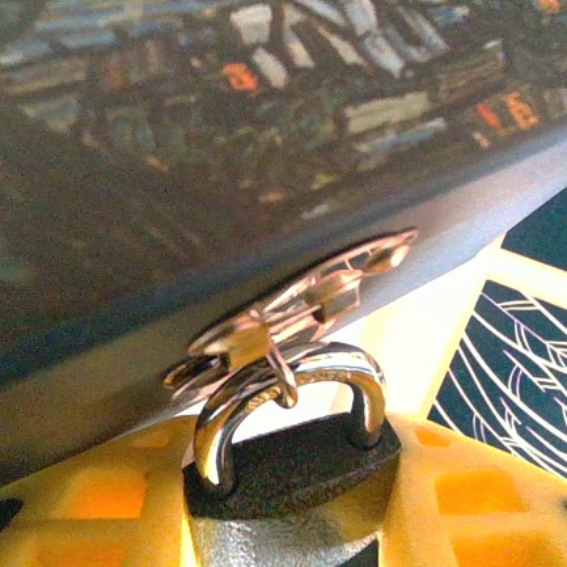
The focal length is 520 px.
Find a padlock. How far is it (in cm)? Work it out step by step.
Location: (295, 495)
Edge pixels: (194, 455), (398, 455)
Size in pixels = 398 - 194 = 204 px
Physical size: about 2.9 cm
Depth = focal length * physical size / size in pixels = 520 * 2.9 / 204 = 7.4 cm
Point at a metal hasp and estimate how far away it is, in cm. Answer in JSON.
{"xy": [295, 314], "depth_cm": 6.7}
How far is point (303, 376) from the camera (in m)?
0.071
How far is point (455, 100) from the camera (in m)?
0.064
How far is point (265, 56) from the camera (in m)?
0.060
